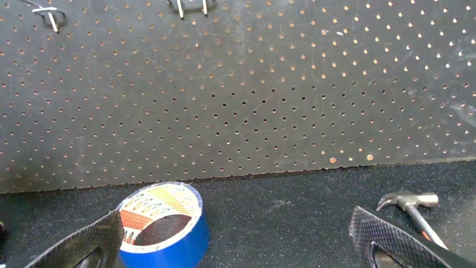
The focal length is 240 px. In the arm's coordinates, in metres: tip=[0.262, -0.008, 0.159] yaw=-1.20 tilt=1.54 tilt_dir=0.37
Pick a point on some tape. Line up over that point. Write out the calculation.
Tape: pixel (162, 215)
Going straight down, the gripper lands: below the picture
Gap right in the picture ≈ -0.105 m
Gap up in the picture ≈ 0.134 m
Picture right, in the arm's axes = (cos(yaw), sin(yaw)) = (cos(-1.20), sin(-1.20)) = (0.362, -0.932)
Picture up, in the arm's axes = (-sin(yaw), cos(yaw)) = (0.932, 0.362)
Move = gap right · picture right + gap up · picture up = -0.105 · (0.362, -0.932) + 0.134 · (0.932, 0.362) = (0.087, 0.146) m
Target = tip + move = (0.262, -0.008) + (0.087, 0.146) = (0.349, 0.138) m
Length of the move = √(0.087² + 0.146²) = 0.170 m
Already lined up (within 0.02 m)? 0.170 ≥ 0.02, so no
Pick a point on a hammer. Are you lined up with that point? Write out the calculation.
Hammer: pixel (404, 198)
Going straight down, the gripper lands: below the picture
Gap right in the picture ≈ 0.175 m
Gap up in the picture ≈ 0.133 m
Picture right, in the arm's axes = (cos(yaw), sin(yaw)) = (cos(-1.20), sin(-1.20)) = (0.362, -0.932)
Picture up, in the arm's axes = (-sin(yaw), cos(yaw)) = (0.932, 0.362)
Move = gap right · picture right + gap up · picture up = 0.175 · (0.362, -0.932) + 0.133 · (0.932, 0.362) = (0.187, -0.115) m
Target = tip + move = (0.262, -0.008) + (0.187, -0.115) = (0.449, -0.123) m
Length of the move = √(0.187² + (-0.115)²) = 0.220 m
Lined up (within 0.02 m)? 0.220 ≥ 0.02, so no
